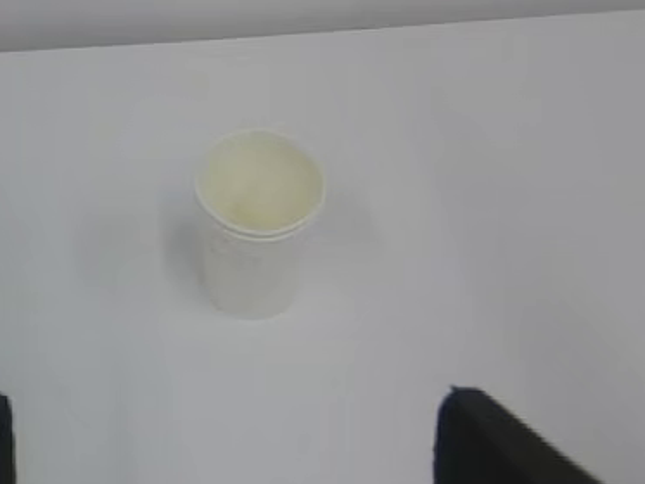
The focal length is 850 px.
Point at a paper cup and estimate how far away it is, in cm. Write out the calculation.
Position in the image: (261, 187)
Edge pixels: (225, 311), (276, 133)
Size in the image = sqrt((276 - 225)**2 + (311 - 133)**2) = 185 px
Real size ~ 10.4 cm
Depth = focal length * real size / size in the image = 850 * 10.4 / 185 = 47.8 cm
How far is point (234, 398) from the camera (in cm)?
44.9
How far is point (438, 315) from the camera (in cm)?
48.9
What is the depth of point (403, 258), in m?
0.517
